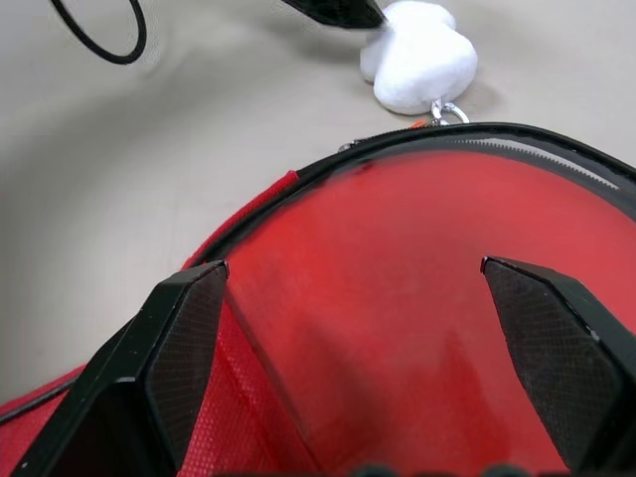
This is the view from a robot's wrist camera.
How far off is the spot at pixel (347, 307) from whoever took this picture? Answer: I'd say 5.2 in.
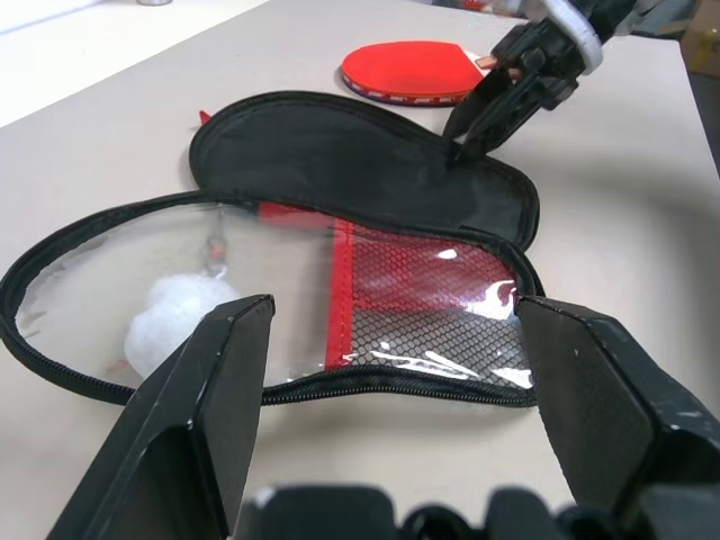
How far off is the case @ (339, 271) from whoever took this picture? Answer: I'd say 9.4 in.
